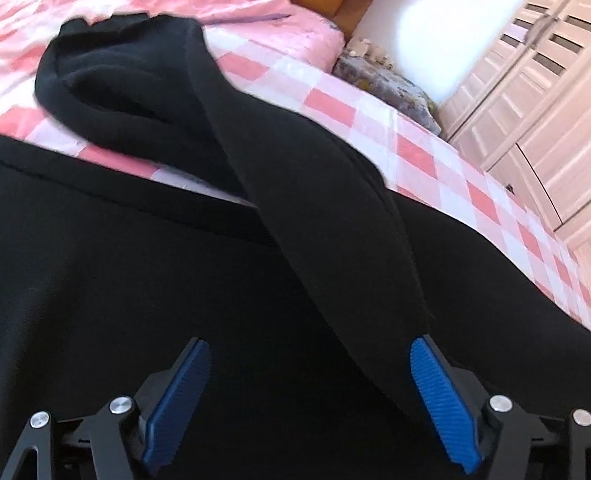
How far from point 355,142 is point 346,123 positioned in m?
0.03

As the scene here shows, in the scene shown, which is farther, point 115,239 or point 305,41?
point 305,41

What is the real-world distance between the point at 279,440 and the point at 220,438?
0.087 ft

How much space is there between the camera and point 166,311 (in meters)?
0.14

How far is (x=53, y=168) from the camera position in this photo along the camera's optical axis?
0.500 feet

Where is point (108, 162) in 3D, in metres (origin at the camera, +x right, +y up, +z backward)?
(-0.122, 0.052, -0.175)

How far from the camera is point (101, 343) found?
11.4 cm

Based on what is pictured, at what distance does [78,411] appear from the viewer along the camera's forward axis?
0.09 meters

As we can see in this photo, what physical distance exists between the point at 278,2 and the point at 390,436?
123.7cm

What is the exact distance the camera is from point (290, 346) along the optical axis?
0.487 feet

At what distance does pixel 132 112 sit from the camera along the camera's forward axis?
0.20 meters

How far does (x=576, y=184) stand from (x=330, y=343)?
801mm

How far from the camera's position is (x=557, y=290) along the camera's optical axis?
335 millimetres

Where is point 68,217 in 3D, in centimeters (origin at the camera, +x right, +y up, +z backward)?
(-12.6, 1.5, -14.1)

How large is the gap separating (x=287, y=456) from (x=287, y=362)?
0.05 meters

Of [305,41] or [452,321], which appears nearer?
[452,321]

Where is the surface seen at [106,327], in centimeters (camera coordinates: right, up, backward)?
(-8.6, -3.8, -12.0)

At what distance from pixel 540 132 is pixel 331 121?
2.812ft

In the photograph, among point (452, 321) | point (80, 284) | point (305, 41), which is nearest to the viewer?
point (80, 284)

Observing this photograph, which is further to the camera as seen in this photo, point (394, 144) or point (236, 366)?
point (394, 144)

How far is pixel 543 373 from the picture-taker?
0.18m

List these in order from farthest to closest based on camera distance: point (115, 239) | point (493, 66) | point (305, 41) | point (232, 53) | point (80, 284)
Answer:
point (493, 66) > point (305, 41) > point (232, 53) > point (115, 239) > point (80, 284)

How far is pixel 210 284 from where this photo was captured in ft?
0.50
